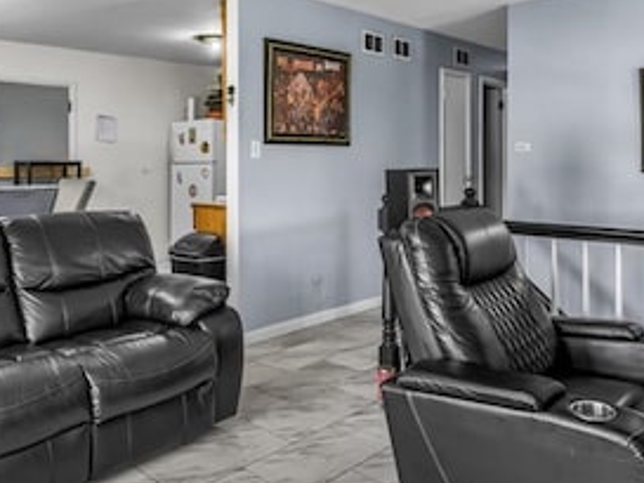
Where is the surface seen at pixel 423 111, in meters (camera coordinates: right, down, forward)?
(0.95, -1.26, 6.57)

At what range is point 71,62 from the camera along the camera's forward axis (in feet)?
24.1

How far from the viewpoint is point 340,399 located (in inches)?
149

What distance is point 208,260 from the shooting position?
4.75 meters

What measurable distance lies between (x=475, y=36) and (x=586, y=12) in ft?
5.82

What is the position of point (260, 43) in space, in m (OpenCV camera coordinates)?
(-0.45, -1.45, 4.80)

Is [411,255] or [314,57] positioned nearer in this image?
[411,255]

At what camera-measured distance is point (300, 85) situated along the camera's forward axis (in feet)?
16.9

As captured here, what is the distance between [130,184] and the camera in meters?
8.11

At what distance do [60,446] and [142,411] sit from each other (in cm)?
39

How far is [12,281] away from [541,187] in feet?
13.6

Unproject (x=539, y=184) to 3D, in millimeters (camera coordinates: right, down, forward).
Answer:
(1697, -478, 5623)

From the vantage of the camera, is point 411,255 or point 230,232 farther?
point 230,232

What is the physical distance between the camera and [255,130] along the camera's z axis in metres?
4.84

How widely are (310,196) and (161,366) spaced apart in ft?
9.17

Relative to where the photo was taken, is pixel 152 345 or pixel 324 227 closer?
pixel 152 345

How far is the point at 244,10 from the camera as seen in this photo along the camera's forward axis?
15.4 ft

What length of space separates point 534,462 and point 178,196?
5914 millimetres

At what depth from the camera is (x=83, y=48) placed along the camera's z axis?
7.29 metres

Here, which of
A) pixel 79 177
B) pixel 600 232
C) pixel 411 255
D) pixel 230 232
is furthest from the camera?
pixel 79 177

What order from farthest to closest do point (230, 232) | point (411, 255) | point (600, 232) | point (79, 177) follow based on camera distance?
point (79, 177) > point (230, 232) > point (600, 232) > point (411, 255)

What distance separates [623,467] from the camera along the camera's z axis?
5.90ft

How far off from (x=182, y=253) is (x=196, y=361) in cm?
193
